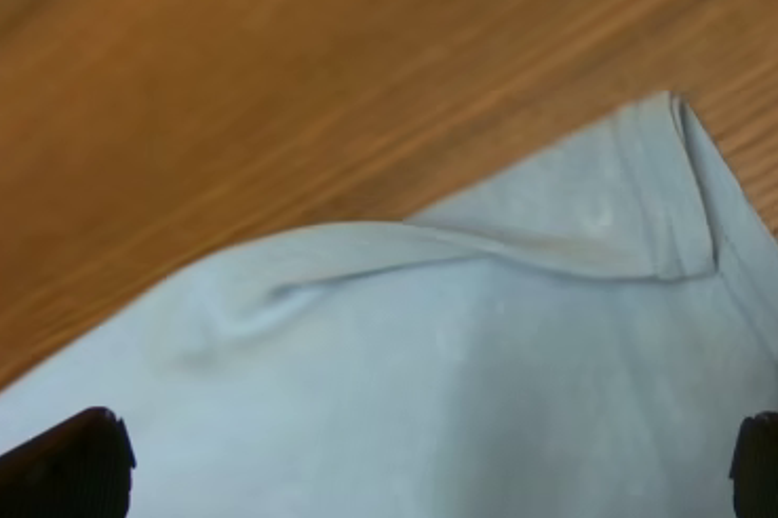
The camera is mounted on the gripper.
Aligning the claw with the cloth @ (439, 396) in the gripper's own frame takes 2 millimetres right and 64 millimetres down.
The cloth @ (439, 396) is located 106 millimetres from the end effector's fingertips.
